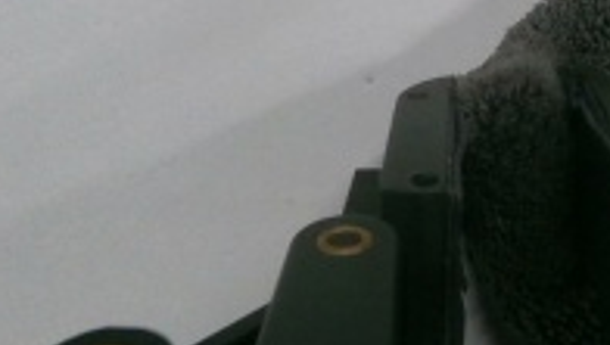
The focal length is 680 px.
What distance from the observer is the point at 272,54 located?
0.12 meters

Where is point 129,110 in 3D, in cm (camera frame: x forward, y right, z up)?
(11.5, -2.7, 1.0)

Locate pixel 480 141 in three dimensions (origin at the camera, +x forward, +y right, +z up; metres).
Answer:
(0.086, 0.023, 0.004)

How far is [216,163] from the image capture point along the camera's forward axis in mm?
113

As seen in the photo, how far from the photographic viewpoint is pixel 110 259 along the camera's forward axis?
0.11 m

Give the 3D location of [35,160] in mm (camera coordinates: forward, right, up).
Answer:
(112, -40, 2)

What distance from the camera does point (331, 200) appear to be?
0.11m

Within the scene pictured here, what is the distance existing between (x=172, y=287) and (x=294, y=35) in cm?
4.5

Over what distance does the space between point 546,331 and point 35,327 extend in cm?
7.0

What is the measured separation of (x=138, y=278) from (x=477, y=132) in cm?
5.5

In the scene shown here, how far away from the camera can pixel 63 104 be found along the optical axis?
115 millimetres

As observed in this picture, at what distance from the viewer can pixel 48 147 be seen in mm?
113

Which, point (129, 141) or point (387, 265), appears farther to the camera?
point (129, 141)

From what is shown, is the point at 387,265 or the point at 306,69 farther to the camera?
the point at 306,69

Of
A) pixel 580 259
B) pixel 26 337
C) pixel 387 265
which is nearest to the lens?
pixel 387 265

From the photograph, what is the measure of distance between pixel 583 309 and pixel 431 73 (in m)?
0.05

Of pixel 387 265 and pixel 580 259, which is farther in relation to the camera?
pixel 580 259

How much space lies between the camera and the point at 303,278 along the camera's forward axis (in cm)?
6.5

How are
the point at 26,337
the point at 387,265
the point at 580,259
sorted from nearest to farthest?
1. the point at 387,265
2. the point at 580,259
3. the point at 26,337

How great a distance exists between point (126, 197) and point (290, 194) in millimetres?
25

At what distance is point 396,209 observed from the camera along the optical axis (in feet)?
0.23

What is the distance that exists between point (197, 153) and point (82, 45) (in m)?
0.03

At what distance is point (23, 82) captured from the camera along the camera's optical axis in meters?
0.12
